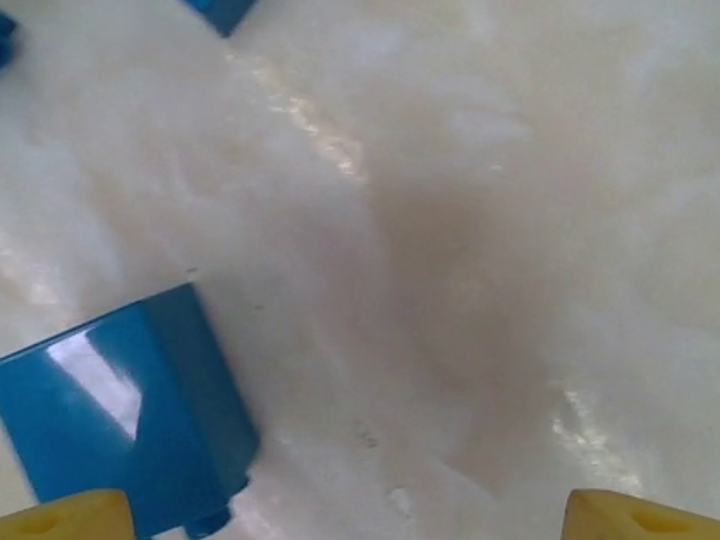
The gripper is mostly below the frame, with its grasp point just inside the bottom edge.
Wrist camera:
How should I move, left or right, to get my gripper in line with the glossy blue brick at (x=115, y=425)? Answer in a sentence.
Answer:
Aligning the TCP with the glossy blue brick at (x=115, y=425) requires a shift to the left.
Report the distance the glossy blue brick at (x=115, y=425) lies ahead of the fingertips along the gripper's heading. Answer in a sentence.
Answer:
The axial distance from the jaws to the glossy blue brick at (x=115, y=425) is 2.3 cm.
